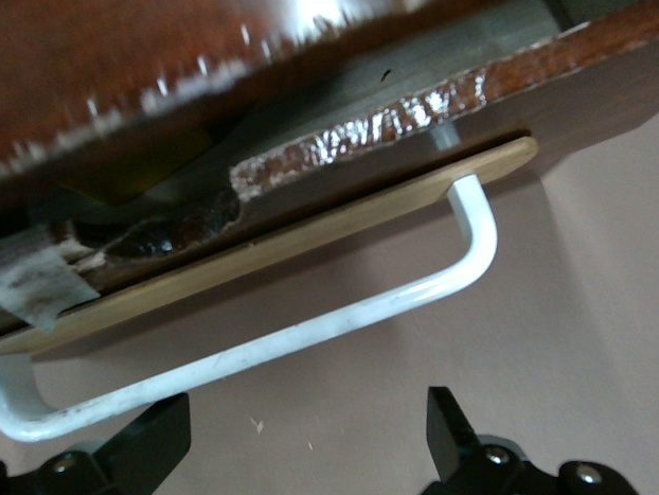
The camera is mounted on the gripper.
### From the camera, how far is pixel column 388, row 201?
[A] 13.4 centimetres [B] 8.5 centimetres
[A] 13.4 centimetres

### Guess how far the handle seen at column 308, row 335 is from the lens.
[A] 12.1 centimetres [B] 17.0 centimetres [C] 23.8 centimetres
[A] 12.1 centimetres

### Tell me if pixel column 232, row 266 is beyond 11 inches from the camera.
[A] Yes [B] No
[B] No

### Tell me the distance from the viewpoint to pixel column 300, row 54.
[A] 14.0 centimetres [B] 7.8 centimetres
[B] 7.8 centimetres

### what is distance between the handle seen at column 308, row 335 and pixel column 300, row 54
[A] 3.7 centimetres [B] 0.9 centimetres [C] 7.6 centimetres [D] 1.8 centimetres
[C] 7.6 centimetres

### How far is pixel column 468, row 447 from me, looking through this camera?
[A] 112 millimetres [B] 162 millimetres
[A] 112 millimetres

